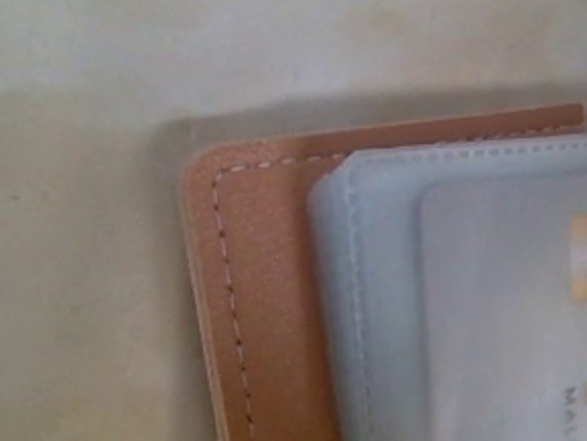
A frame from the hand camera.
**distance from camera to the surface at (106, 275) (mm)?**
Approximately 89 mm.

**distance from camera to the surface at (80, 131) (mm)?**
Approximately 89 mm.

**distance from camera to the surface at (372, 175) (mm)?**
Approximately 91 mm.

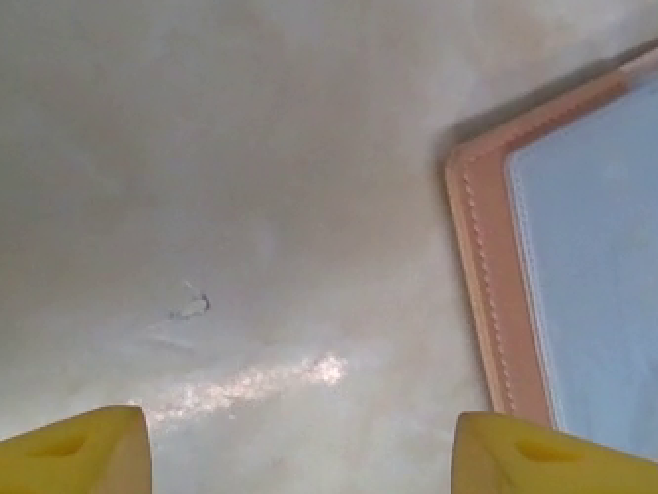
**distance from camera to the surface at (22, 70) (mm)?**
Approximately 113 mm.

**distance from camera to the surface at (613, 87) (mm)?**
Approximately 182 mm.

**distance from camera to the surface at (657, 360) (mm)?**
Approximately 203 mm.

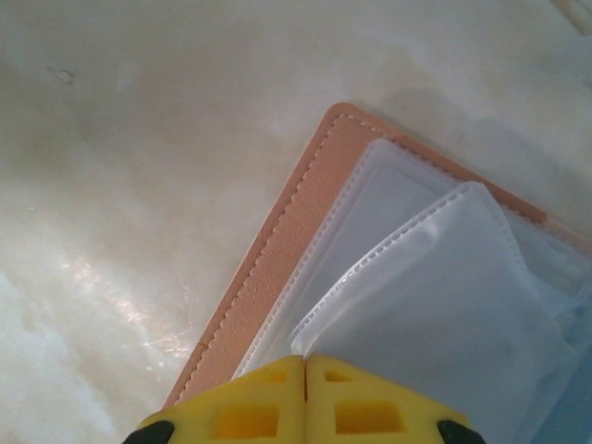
**distance from camera to the surface at (468, 7) (mm)?**
Approximately 103 mm.

**distance from camera to the surface at (104, 168) (mm)?**
Approximately 109 mm.

**distance from camera to the surface at (37, 426) (mm)?**
Approximately 110 mm.

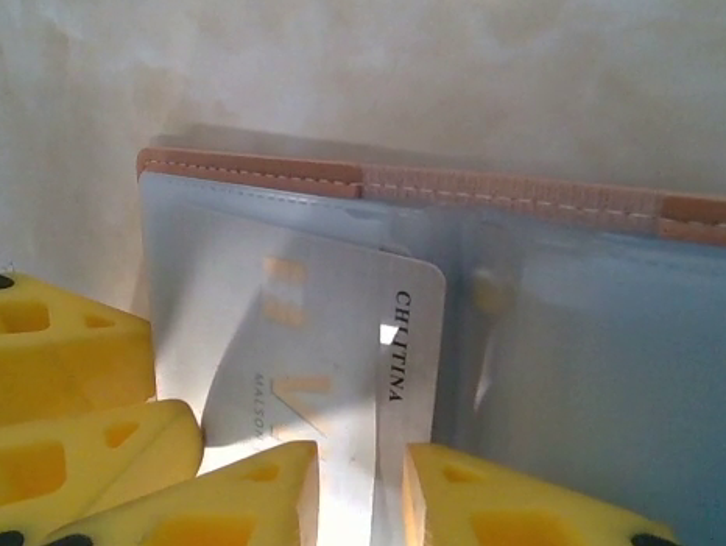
**distance from camera to the surface at (656, 52) (mm)?**
Approximately 71 mm.

**distance from camera to the surface at (332, 280) (mm)?**
Approximately 97 mm.

**distance from camera to the surface at (493, 350) (mm)?**
Approximately 92 mm.

